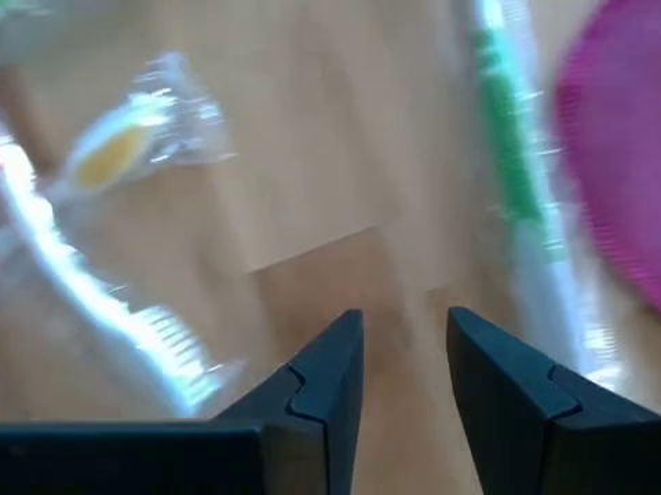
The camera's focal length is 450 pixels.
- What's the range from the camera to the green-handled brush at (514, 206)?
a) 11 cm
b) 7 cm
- a)
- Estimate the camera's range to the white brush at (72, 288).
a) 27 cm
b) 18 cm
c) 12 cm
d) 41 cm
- c)
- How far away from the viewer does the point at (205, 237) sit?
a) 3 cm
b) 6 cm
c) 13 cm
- c)
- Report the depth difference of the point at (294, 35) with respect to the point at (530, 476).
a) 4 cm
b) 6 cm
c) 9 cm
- b)
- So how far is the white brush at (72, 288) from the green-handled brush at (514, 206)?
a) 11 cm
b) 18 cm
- a)
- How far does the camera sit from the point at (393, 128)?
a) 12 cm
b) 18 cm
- a)
